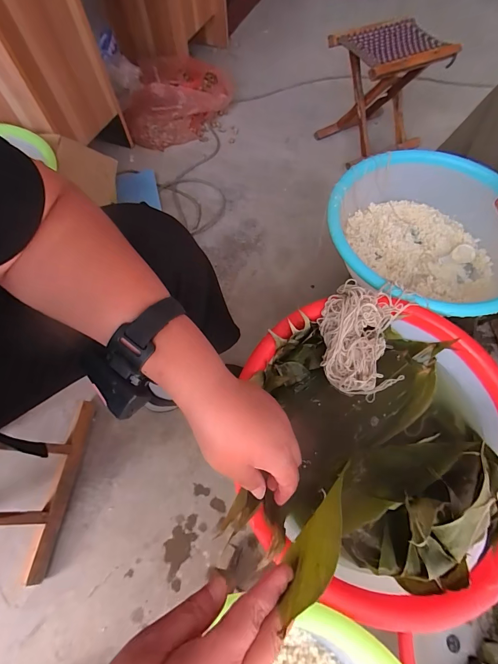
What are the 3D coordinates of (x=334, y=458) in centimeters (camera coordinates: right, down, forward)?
(11.3, 16.1, 42.9)

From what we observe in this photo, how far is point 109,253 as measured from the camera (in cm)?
29.3

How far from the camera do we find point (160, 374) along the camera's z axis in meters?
0.28

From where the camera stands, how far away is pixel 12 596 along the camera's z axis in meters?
0.64

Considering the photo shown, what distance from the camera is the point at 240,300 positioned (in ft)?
2.98

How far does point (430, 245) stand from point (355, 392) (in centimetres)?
36.1

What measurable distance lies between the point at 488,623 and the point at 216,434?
2.205 ft

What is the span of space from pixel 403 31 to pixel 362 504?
48.82 inches

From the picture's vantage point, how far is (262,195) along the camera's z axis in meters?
1.09

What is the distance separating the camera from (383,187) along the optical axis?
62.8cm

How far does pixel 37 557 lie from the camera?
63.8cm

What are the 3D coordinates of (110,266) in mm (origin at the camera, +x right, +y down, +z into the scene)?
(-121, -60, 290)

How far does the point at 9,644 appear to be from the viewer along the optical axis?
0.61m

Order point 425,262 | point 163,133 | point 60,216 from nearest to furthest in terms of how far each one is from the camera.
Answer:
1. point 60,216
2. point 425,262
3. point 163,133

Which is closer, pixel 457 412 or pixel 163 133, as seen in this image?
pixel 457 412

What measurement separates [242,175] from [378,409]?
97.3 centimetres

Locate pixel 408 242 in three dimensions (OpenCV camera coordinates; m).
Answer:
(0.320, -0.181, 0.607)

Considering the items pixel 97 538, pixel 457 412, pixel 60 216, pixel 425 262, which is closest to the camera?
pixel 60 216

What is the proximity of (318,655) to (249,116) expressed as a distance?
1.44m

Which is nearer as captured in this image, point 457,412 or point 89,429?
point 457,412

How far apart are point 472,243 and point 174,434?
741 millimetres

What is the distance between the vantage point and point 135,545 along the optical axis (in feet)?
2.18
